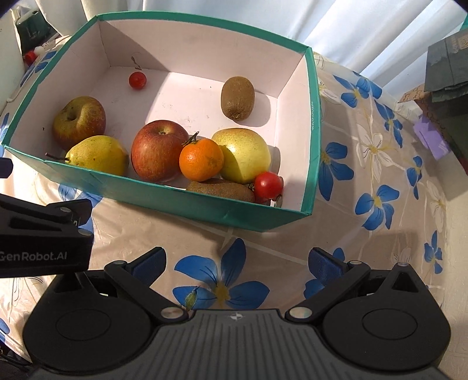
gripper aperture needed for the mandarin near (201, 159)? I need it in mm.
40 millimeters.
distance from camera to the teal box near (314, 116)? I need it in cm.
17.8 centimeters.
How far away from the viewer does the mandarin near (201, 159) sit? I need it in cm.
18.1 centimeters.
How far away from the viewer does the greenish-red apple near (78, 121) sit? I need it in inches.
6.9 inches.
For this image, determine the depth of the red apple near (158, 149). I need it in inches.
7.3 inches.
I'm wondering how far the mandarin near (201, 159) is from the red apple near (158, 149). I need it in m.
0.044 meters.
